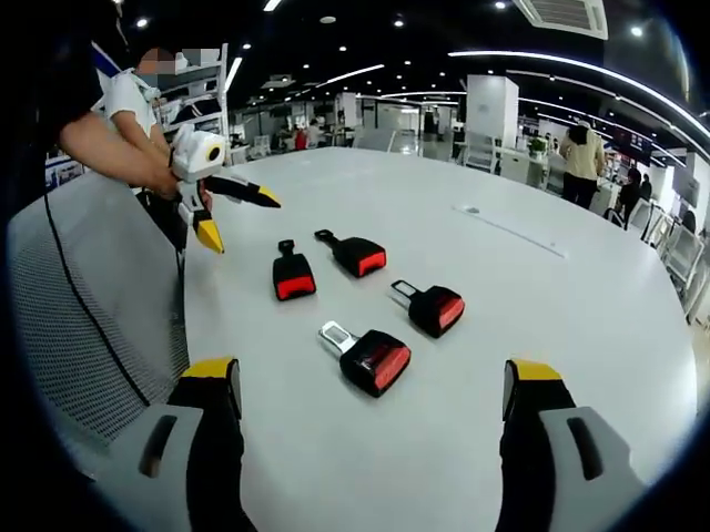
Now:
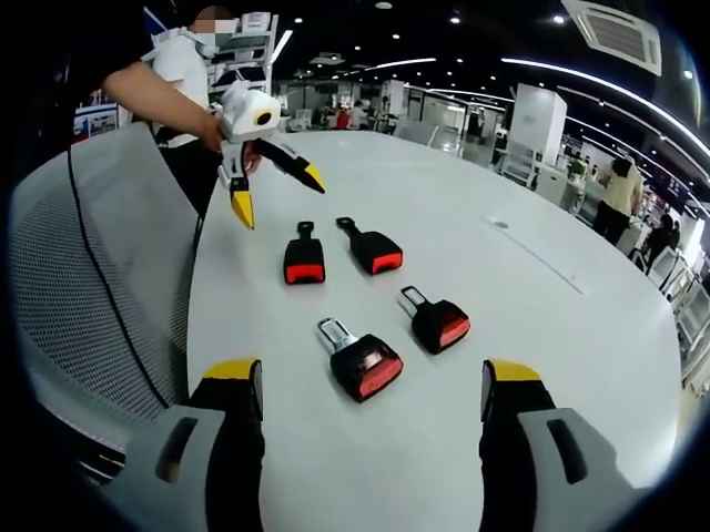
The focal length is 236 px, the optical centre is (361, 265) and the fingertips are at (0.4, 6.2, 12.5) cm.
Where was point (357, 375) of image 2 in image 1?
[369, 370]
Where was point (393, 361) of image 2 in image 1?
[401, 351]
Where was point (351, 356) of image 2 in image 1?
[358, 354]
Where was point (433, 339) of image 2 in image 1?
[432, 324]
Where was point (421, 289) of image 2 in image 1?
[409, 281]
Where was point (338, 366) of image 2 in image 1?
[348, 366]
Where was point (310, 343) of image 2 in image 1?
[314, 350]
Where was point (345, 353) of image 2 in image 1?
[351, 352]
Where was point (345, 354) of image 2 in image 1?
[352, 353]
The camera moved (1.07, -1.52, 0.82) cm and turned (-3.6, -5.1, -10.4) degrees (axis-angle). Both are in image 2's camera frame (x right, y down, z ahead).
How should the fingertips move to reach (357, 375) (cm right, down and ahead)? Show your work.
In image 1: (369, 370)
Lens distortion: too large to triangulate
Depth by eye ~ 17.8 cm
Right of the camera ~ -0.4 cm
Down from the camera ~ 9.1 cm
Offset = (right, down, depth) - fingertips = (-0.4, 9.1, 17.8) - (0.4, 6.2, 12.5) = (-0.8, 2.9, 5.3) cm
Is that point where the fingertips would close? no
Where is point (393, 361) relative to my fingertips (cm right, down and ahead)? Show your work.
In image 1: (401, 351)
Lens distortion: too large to triangulate
Depth by eye ~ 19.0 cm
Right of the camera ~ 2.8 cm
Down from the camera ~ 8.4 cm
Offset = (right, down, depth) - fingertips = (2.8, 8.4, 19.0) - (0.4, 6.2, 12.5) = (2.4, 2.2, 6.5) cm
Is that point where the fingertips would close? no
